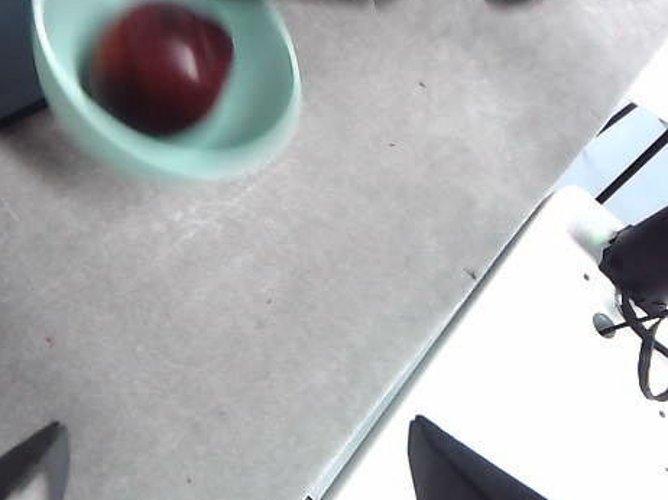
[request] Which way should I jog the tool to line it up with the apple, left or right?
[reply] left
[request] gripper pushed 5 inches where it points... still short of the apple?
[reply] yes
